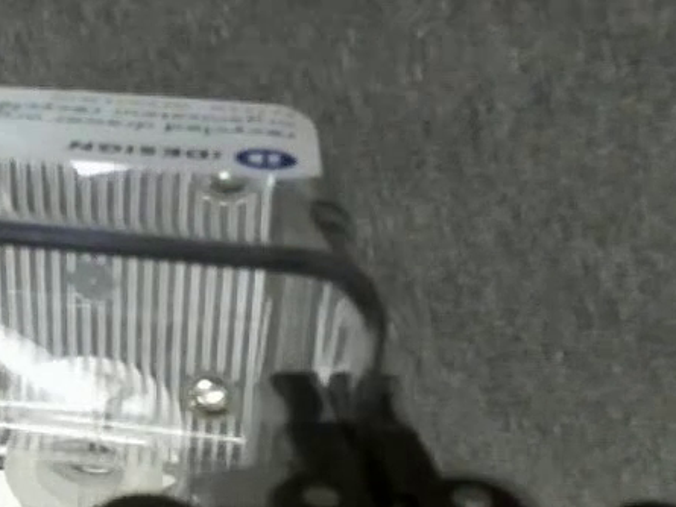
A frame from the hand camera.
### Which of the two, the spot at pixel column 476, row 146 or the spot at pixel column 31, row 166, is further from the camera?
The spot at pixel column 476, row 146.

### I want to know how far the spot at pixel column 556, row 67 is from the camera. [inches] A rough figure will do.
~10 inches.

### distance from camera to the spot at pixel column 562, row 319 in inches? A rough figure will do.
~11 inches.

### Find the distance between the spot at pixel column 524, row 9 and the camera. [inches] A rough figure will do.
~10 inches.

### What's the camera's distance to the spot at pixel column 128, row 328 in inches? A rough figure will do.
~7 inches.

### Please tell me the depth of the spot at pixel column 55, row 284 as seen from the camera. [inches] A rough figure will do.
~7 inches.

